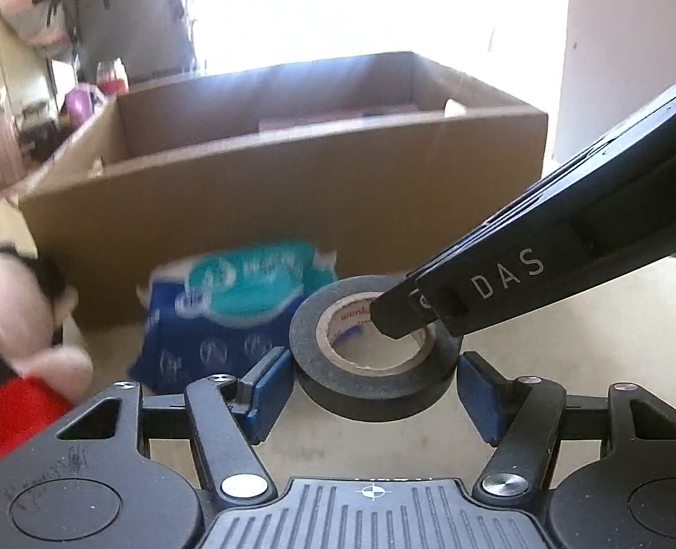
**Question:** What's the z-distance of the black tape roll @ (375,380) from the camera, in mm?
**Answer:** The depth is 124 mm.

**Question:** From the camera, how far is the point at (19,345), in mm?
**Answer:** That's 182 mm.

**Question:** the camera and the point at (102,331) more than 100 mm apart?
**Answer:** yes

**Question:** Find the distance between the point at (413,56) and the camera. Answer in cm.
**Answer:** 45 cm or so.

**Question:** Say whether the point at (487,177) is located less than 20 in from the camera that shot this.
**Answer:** yes

